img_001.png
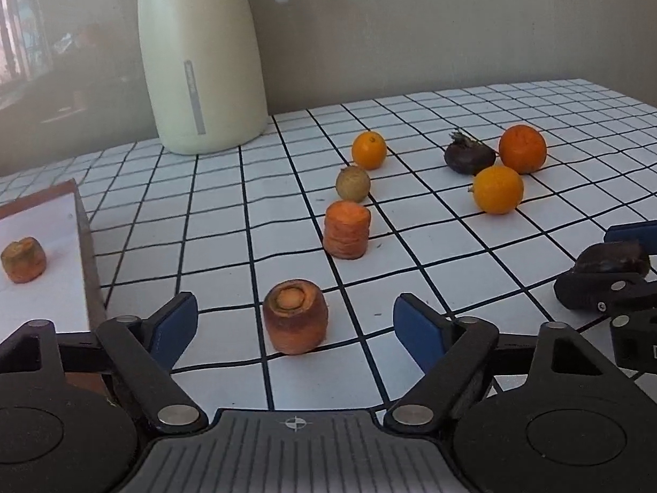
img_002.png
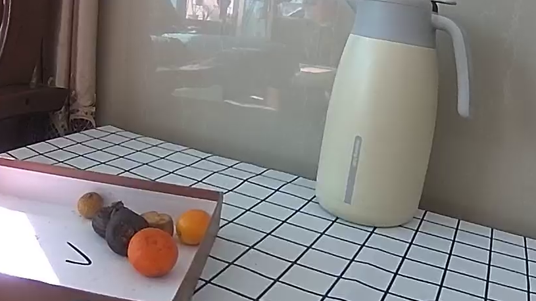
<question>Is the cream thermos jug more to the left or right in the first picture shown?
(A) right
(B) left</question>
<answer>B</answer>
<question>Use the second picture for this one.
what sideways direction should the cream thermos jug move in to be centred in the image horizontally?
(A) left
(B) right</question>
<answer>A</answer>
